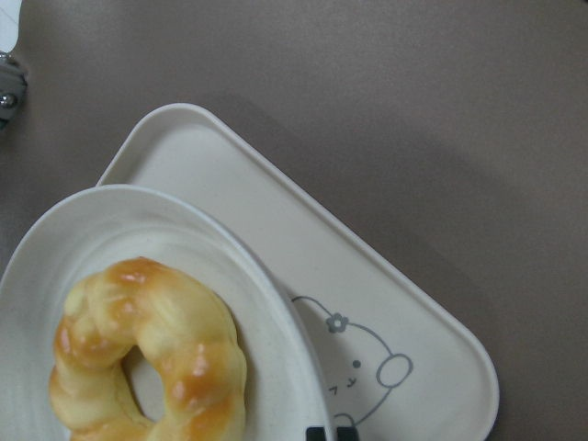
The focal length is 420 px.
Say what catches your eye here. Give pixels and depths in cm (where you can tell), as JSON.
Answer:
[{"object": "donut", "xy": [147, 358]}, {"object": "grey rabbit drawing", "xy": [360, 360], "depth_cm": 20.0}]

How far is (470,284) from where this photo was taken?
18.6 centimetres

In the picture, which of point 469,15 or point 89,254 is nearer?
point 469,15

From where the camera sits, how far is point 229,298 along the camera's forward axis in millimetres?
191

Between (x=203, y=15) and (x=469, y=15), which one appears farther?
(x=203, y=15)

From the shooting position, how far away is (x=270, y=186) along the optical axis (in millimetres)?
214

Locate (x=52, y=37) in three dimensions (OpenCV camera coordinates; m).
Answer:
(-0.150, -0.112, 0.261)

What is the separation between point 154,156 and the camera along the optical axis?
0.775 ft

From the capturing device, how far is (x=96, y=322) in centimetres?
18.7

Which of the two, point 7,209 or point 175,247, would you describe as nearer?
point 175,247

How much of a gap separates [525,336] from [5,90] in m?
0.310

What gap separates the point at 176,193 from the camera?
232mm

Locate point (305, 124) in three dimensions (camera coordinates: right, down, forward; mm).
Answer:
(5, -47, 210)

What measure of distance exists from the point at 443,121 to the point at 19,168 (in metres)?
0.255

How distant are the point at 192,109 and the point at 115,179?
6.2 cm

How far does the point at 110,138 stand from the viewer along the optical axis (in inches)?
9.74

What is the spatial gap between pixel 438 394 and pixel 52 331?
209 mm

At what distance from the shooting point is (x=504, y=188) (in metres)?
0.182
